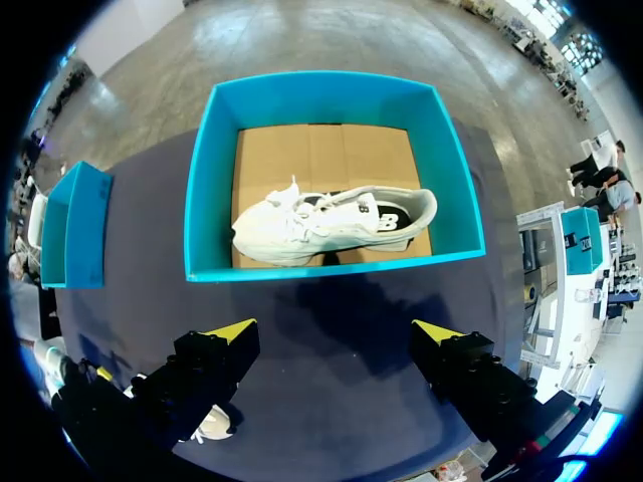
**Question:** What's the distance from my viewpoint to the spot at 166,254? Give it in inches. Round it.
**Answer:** It's 12 in away.

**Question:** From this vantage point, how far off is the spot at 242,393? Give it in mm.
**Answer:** 300 mm or so.

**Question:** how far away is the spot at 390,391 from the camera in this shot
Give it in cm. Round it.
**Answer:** Roughly 33 cm from the viewpoint.

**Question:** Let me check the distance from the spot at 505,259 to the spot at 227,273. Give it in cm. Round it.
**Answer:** Looks like 57 cm.

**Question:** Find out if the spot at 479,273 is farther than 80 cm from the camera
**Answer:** No.

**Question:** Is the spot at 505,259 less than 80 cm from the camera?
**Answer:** Yes.

